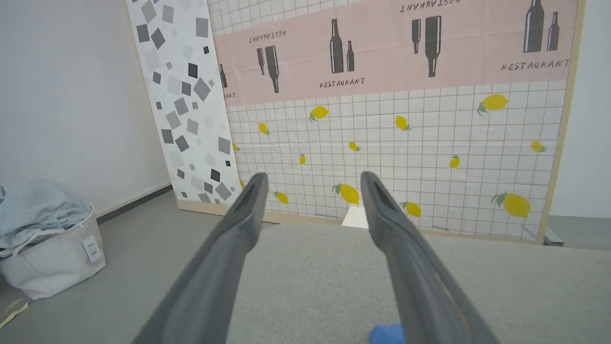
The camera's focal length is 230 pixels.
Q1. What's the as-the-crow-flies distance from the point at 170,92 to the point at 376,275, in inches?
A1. About 50.6 inches.

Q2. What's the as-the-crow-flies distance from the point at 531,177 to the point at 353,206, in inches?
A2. About 24.8 inches.

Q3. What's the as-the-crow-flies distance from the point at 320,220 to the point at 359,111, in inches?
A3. About 21.2 inches.

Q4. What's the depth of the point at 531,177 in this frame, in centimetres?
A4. About 74.9 centimetres.

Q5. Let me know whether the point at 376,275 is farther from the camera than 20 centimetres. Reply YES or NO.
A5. YES.

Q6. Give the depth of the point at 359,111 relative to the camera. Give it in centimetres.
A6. About 89.7 centimetres.

